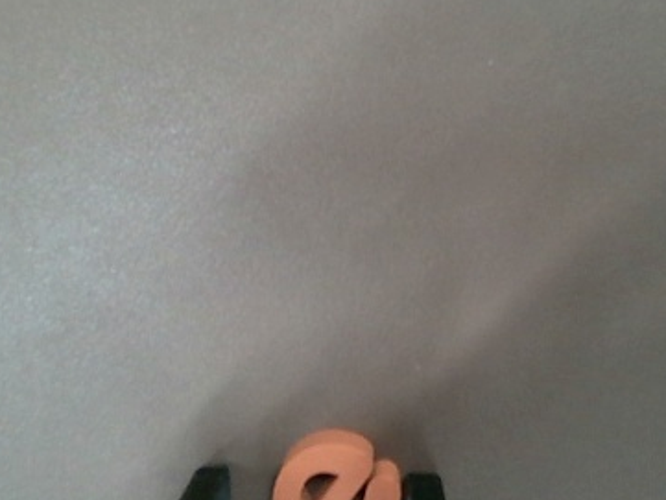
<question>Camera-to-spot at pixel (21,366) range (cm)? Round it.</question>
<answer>Approximately 16 centimeters</answer>
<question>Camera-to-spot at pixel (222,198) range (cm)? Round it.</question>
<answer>Approximately 15 centimeters</answer>
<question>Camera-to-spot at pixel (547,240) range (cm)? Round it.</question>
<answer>Approximately 15 centimeters</answer>
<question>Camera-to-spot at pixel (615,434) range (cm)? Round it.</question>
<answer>Approximately 15 centimeters</answer>
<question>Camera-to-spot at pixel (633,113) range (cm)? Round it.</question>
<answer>Approximately 14 centimeters</answer>
